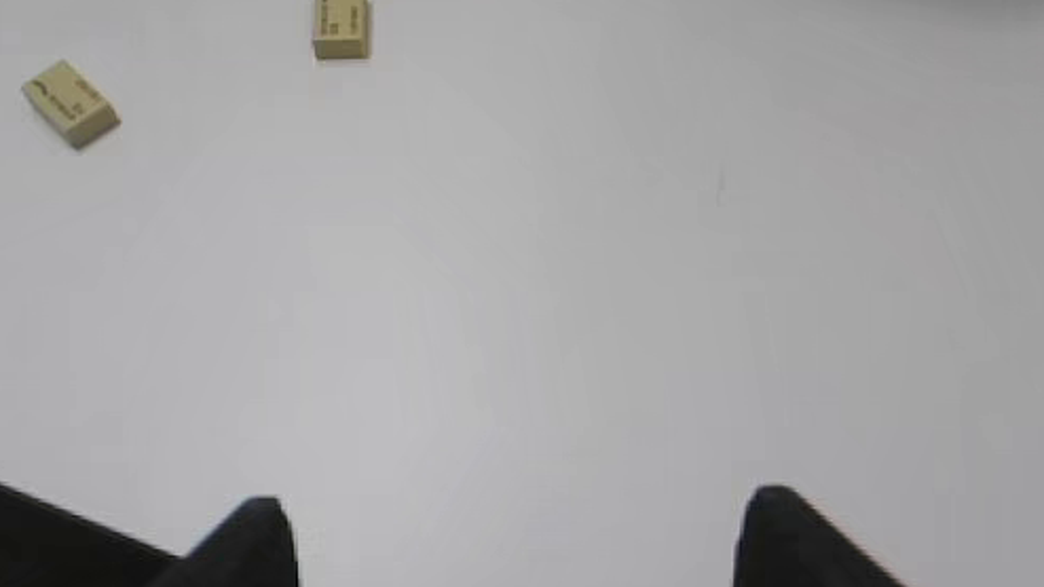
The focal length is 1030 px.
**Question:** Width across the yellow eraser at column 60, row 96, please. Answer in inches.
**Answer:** 0.9 inches

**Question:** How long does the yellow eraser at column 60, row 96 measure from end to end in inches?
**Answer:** 1.3 inches

